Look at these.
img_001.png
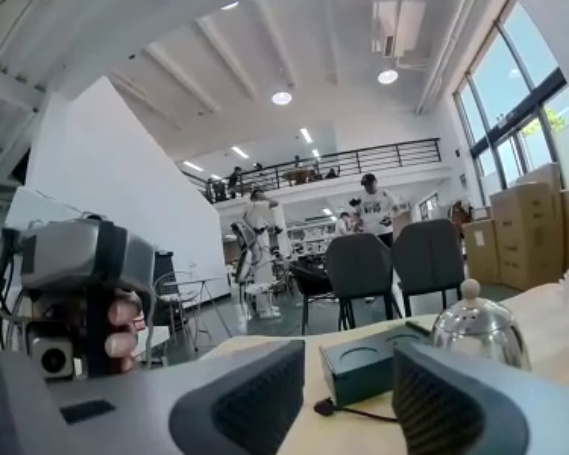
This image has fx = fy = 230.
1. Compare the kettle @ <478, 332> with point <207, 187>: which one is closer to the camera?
The closer one is the kettle @ <478, 332>.
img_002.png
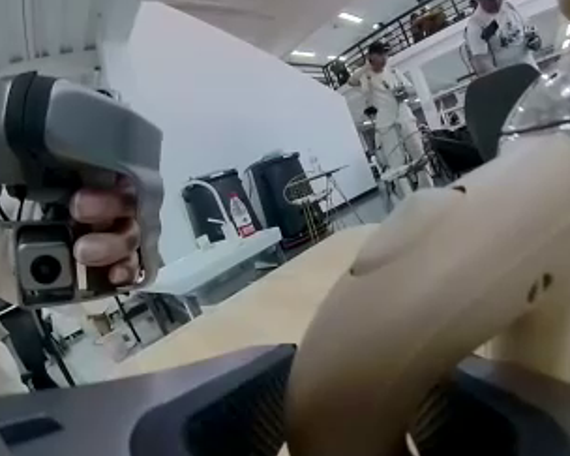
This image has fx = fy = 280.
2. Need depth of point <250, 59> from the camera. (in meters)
Close to 3.57 m.
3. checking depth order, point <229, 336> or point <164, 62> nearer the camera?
Point <229, 336>, by the look of it.
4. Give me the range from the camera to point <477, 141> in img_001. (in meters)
Approximately 3.85 m.
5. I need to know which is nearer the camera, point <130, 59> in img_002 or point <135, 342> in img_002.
Point <130, 59> in img_002 is closest.
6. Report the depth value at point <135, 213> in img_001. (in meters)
It's about 3.01 m away.
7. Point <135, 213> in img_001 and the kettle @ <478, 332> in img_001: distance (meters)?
Close to 3.62 m.
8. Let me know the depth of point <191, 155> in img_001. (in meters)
Depth: 6.40 m.
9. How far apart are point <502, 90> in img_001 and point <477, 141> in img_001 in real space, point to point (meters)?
That's roughly 1.48 m.
